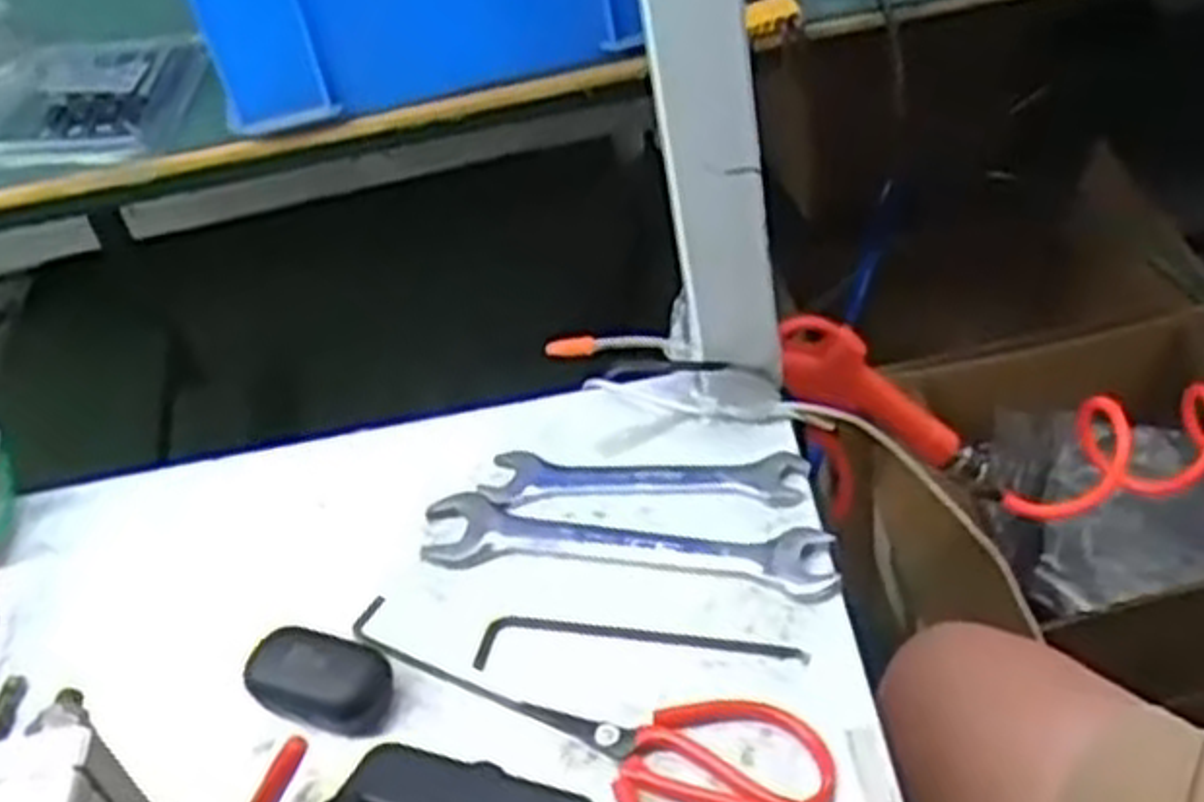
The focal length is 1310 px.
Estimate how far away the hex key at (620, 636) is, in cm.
57.1
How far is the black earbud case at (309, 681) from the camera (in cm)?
55.9
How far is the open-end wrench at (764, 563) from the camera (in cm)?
61.1
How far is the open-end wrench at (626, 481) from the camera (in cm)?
64.1
